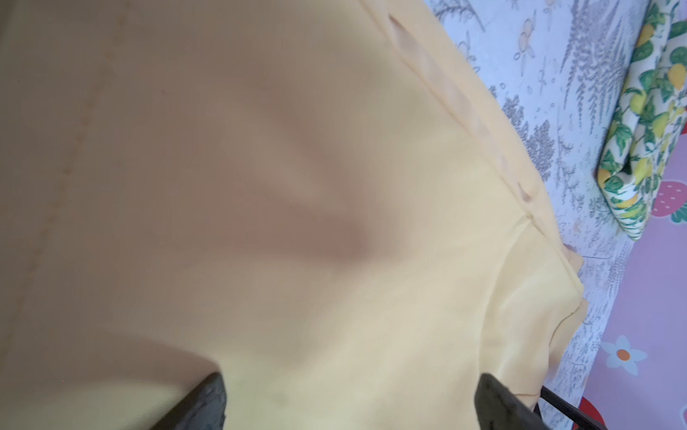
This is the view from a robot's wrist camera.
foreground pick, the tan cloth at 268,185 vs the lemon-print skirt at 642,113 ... the tan cloth
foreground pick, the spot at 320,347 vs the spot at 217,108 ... the spot at 217,108
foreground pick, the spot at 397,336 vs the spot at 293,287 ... the spot at 293,287
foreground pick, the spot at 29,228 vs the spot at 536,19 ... the spot at 29,228
